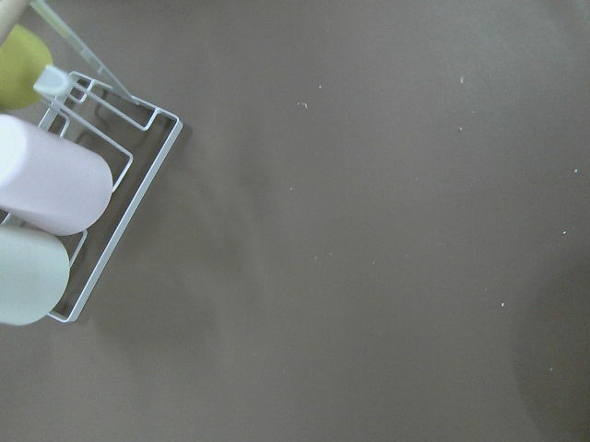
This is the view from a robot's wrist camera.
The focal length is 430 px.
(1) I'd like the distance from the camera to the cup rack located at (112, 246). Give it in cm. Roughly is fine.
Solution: 41cm
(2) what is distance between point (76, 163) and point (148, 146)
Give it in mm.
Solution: 131mm
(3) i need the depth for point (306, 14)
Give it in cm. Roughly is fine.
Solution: 44cm
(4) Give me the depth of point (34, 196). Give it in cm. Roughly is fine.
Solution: 28cm
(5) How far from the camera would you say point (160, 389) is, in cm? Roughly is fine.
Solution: 39cm
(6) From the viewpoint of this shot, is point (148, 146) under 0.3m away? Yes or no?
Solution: No
